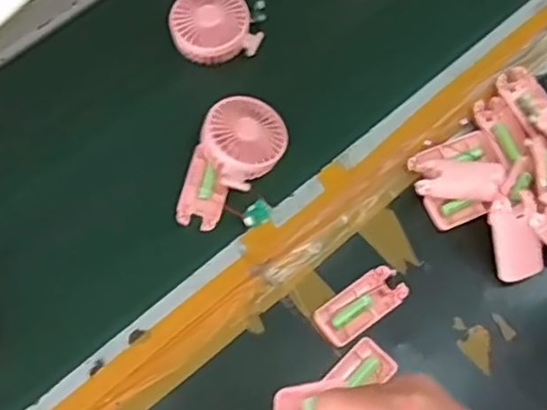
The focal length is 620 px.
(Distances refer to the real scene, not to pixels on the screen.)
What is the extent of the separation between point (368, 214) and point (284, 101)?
22.4 cm

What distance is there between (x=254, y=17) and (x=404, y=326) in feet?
1.356

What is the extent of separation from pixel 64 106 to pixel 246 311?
38.5cm

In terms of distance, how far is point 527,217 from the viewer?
25.01 inches

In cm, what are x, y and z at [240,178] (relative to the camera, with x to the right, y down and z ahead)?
(-3.5, -2.8, 65.1)

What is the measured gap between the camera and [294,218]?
0.668m

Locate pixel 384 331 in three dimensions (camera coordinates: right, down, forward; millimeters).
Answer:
(118, 135, 658)

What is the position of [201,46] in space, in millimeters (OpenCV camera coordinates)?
(-84, -184, 717)

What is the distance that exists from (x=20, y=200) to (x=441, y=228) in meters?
0.530

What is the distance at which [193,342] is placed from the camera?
645 millimetres

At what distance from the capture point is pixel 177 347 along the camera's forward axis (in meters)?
0.639

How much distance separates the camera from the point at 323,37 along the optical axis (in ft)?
2.681

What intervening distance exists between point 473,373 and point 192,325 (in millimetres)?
291

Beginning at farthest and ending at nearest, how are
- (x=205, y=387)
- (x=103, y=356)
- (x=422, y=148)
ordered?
1. (x=205, y=387)
2. (x=422, y=148)
3. (x=103, y=356)

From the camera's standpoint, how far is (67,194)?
32.11 inches

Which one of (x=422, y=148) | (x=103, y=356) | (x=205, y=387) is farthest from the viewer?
(x=205, y=387)

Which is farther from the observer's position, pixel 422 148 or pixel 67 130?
pixel 67 130

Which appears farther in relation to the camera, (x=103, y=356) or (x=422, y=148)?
(x=422, y=148)

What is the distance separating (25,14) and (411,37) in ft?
1.573

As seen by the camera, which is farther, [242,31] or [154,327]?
[242,31]

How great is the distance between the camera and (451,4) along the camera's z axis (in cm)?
76.8

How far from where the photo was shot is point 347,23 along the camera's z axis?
80.8 centimetres

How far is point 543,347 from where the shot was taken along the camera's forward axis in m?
0.651
